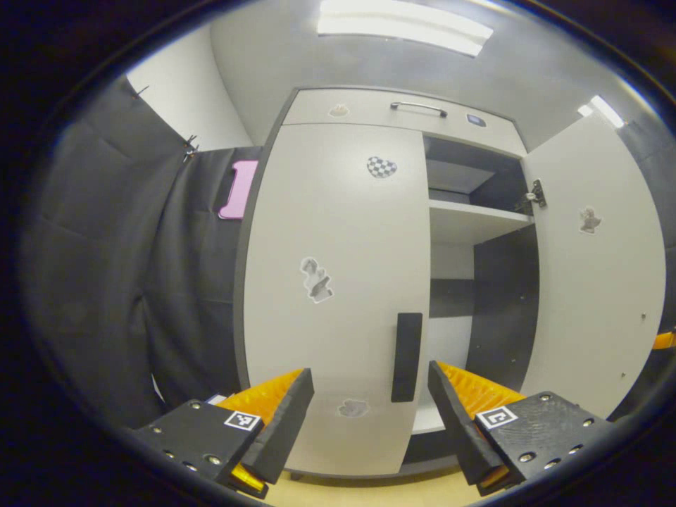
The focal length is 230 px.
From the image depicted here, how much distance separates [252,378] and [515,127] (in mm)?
838

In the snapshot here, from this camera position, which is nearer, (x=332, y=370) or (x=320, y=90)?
(x=332, y=370)

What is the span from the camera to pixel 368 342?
0.28 meters

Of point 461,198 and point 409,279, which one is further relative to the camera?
point 461,198

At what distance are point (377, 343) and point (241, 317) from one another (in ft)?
0.65

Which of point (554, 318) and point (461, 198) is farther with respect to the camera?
point (461, 198)

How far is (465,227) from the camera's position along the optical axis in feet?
1.37

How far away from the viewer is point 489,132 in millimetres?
346

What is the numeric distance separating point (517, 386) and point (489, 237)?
1.392 feet

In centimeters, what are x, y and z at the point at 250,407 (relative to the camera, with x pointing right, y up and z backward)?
(-5.2, -9.3, -8.8)

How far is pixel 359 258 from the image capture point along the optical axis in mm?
302

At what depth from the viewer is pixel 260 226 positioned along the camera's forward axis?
0.32 metres

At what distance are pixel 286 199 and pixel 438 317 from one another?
502 millimetres

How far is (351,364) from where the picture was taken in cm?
27.6

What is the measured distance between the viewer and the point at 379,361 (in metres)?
0.28

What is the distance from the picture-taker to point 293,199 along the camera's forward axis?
32.4 centimetres

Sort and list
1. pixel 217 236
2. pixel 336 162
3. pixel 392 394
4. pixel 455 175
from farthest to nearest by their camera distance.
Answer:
pixel 217 236 → pixel 455 175 → pixel 336 162 → pixel 392 394

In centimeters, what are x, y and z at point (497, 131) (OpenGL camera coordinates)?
(35.4, 32.9, -34.8)

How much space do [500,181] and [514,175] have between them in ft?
0.19

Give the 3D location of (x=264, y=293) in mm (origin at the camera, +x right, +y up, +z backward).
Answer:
(-105, -64, -301)

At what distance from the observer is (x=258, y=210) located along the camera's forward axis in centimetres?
32.5

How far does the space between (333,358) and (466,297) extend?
0.45 metres

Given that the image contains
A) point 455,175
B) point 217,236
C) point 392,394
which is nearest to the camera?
point 392,394
